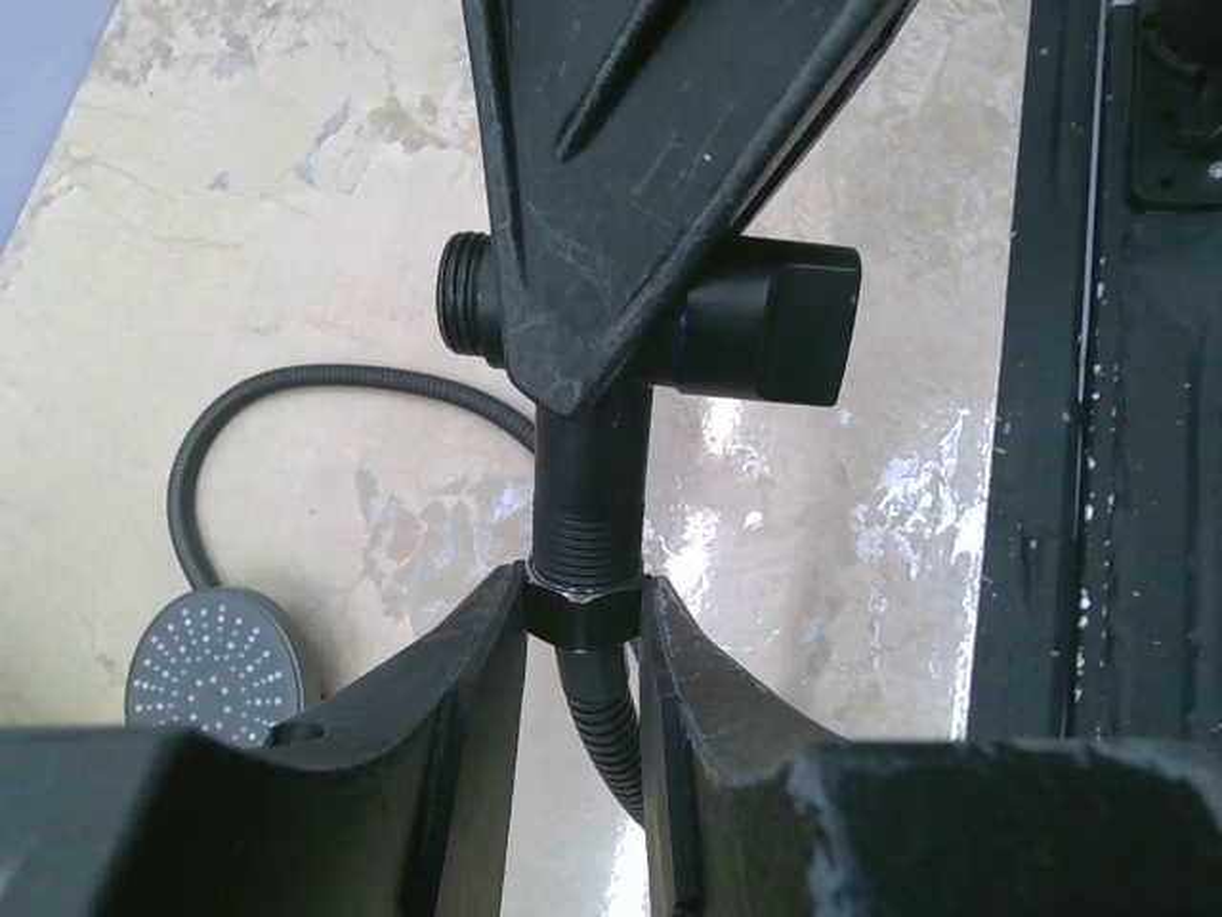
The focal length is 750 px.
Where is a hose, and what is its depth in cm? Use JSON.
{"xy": [592, 677], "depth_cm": 14.2}
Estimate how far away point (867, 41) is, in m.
0.089
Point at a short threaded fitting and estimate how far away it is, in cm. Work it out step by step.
Position in the image: (464, 253)
Edges: (458, 352), (464, 234)
Size in pixels = sqrt((464 - 458)^2 + (352 - 234)^2) = 118 px
Actual size: about 1.8 cm
Depth = focal length * actual size / size in pixels = 750 * 1.8 / 118 = 11.4 cm
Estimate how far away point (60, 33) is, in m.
0.593
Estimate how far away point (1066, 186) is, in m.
0.386
